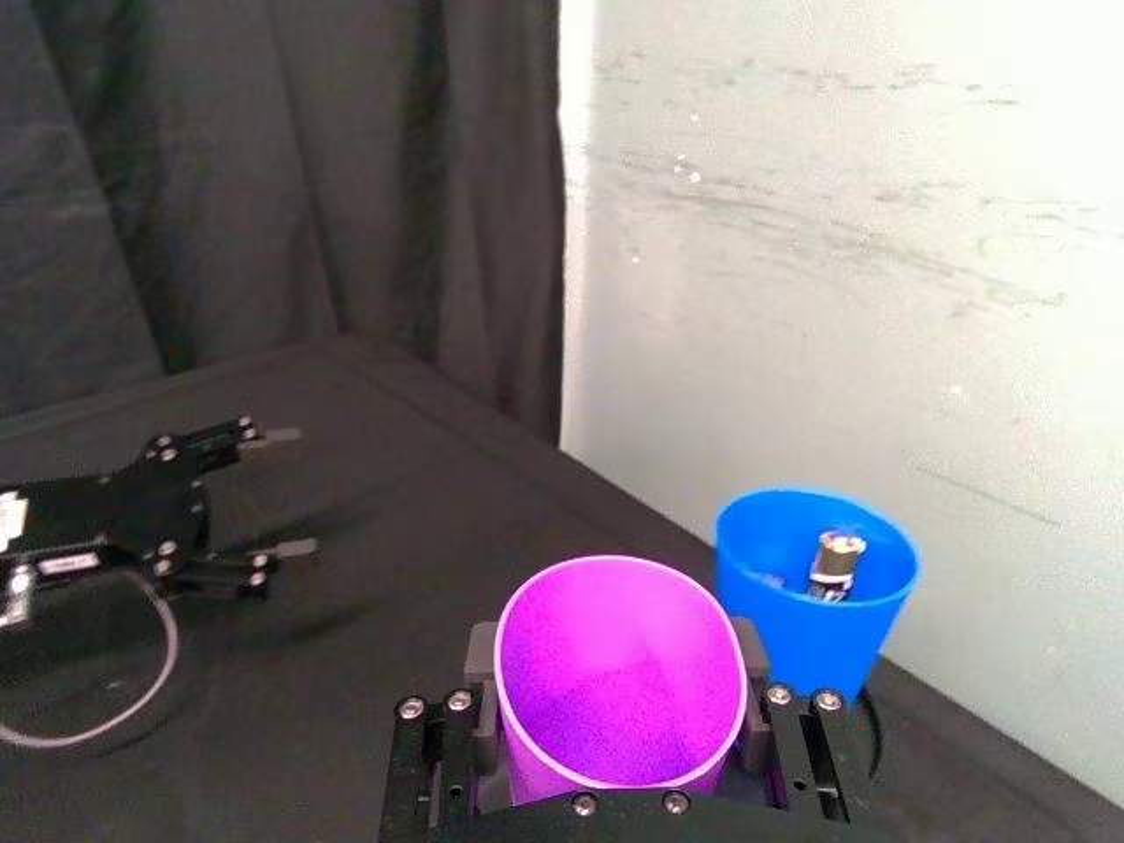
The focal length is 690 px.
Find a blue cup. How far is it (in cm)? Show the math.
Location: (819, 606)
Edges: (715, 543), (891, 631)
Size in pixels = √((891 - 715)² + (631 - 543)²) = 197 px
Real size ≈ 5.8 cm
Depth = focal length · real size / size in pixels = 690 · 5.8 / 197 = 20.3 cm
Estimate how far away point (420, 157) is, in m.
0.798
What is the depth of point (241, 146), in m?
0.695
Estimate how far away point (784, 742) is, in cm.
13.3
